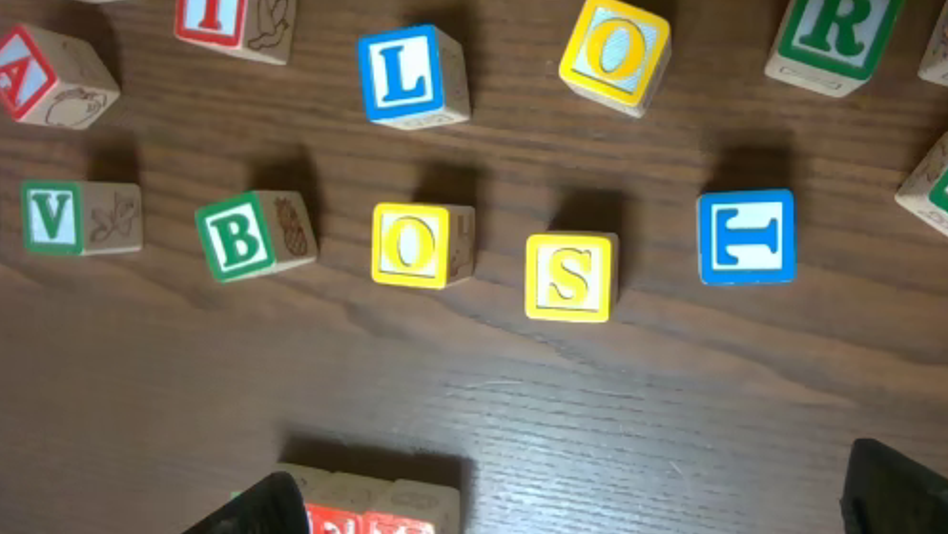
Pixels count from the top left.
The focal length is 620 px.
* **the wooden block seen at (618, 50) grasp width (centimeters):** 3.3
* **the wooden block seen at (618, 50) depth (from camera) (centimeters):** 20.4
